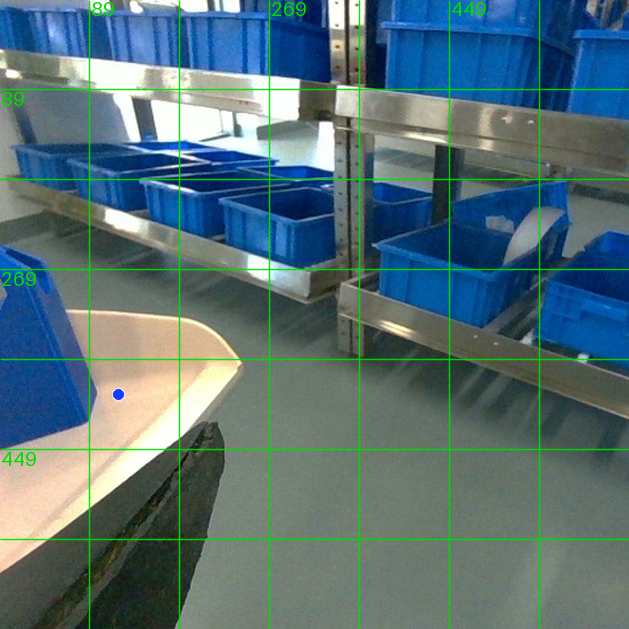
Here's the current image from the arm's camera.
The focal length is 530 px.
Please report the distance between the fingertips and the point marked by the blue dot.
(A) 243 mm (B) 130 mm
A
